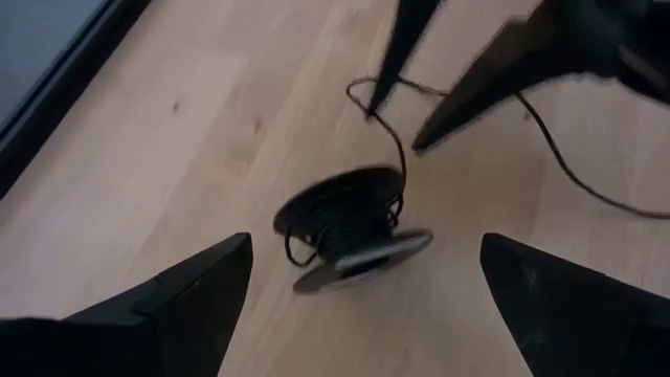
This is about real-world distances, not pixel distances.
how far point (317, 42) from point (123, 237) Straight line: 19.9 cm.
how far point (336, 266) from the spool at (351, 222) Straight line: 2.1 cm.
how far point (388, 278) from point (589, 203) Straight line: 12.2 cm.
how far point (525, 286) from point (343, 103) Straight line: 18.2 cm.
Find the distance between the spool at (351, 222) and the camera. 15.5 cm.
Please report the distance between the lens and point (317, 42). Roughly 26.5 cm from the viewpoint.
